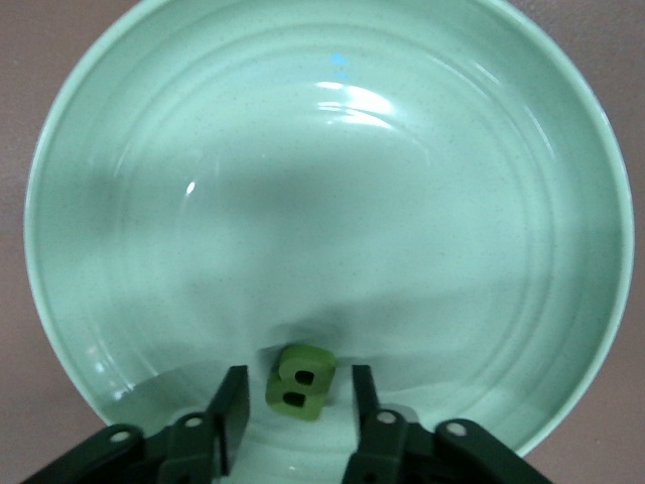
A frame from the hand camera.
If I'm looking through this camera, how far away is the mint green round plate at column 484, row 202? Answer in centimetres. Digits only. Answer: 13.9
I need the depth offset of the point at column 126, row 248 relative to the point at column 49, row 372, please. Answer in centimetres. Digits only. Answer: -2.6
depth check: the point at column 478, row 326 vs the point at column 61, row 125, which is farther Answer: point at column 478, row 326
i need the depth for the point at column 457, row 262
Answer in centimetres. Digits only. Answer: 14.6
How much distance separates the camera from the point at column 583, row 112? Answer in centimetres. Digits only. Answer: 11.0
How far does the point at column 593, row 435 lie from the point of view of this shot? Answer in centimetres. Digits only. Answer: 17.0
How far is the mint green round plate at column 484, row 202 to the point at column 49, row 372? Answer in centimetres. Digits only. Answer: 19.9
